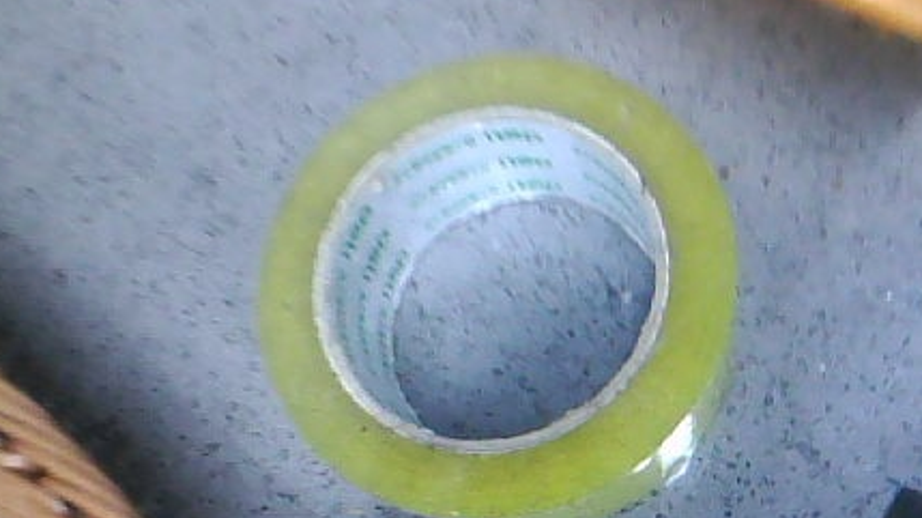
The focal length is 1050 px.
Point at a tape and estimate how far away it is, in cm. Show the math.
Location: (486, 134)
Edge pixels: (269, 251), (729, 328)
Apparent size = √((729 − 269)² + (328 − 251)²) = 466 px
True size ≈ 10.8 cm
Distance from the camera = focal length × true size / apparent size = 1050 × 10.8 / 466 = 24.3 cm
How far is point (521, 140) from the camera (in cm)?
25.6
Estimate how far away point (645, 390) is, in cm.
22.5
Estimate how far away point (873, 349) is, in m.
0.267
